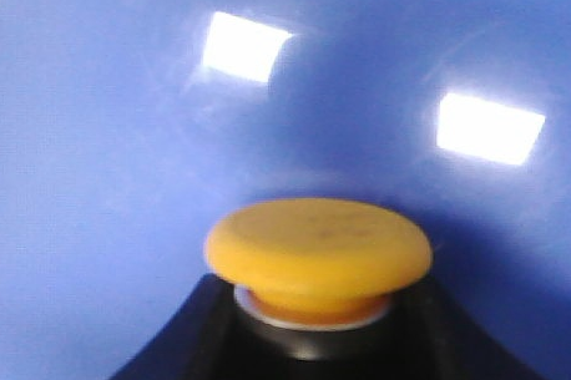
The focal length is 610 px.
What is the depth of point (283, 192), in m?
0.13
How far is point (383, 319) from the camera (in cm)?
10.1
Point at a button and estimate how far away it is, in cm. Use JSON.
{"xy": [318, 256], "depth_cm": 9.8}
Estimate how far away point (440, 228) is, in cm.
12.6
